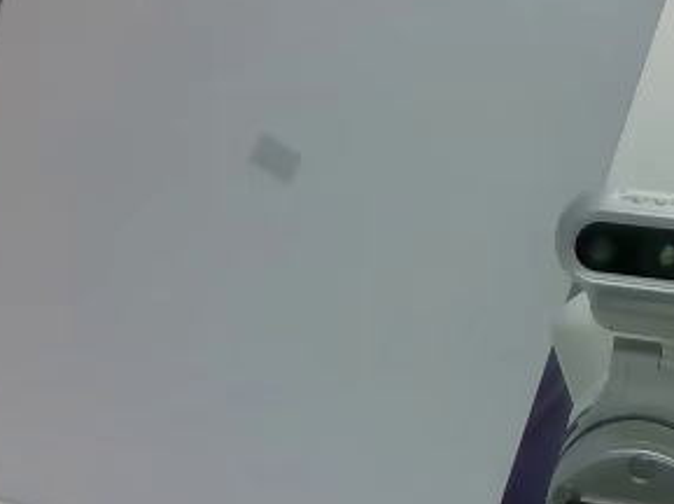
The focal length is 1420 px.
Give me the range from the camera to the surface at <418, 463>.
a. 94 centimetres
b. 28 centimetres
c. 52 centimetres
a

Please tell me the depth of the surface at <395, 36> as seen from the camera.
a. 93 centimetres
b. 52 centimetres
a

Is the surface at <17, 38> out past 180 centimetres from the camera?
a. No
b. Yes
a

